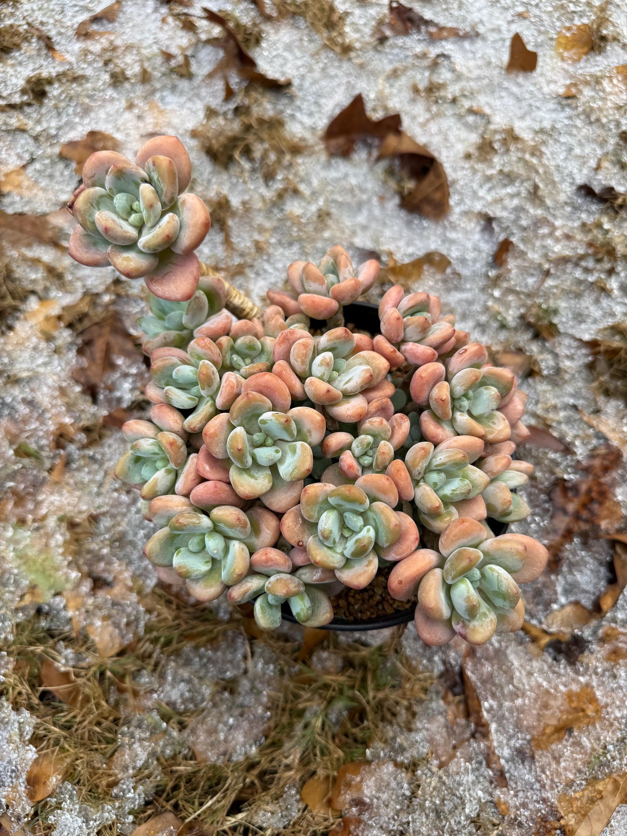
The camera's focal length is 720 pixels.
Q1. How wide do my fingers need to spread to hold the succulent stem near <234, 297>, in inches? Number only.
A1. 0.4

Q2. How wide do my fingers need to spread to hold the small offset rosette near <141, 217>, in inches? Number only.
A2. 2.0

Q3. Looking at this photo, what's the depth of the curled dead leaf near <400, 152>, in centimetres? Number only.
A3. 35.3

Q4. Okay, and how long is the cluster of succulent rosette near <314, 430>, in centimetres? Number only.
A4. 20.0

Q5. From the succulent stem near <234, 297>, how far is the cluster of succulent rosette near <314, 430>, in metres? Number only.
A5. 0.083

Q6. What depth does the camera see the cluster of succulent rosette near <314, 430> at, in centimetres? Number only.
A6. 23.1

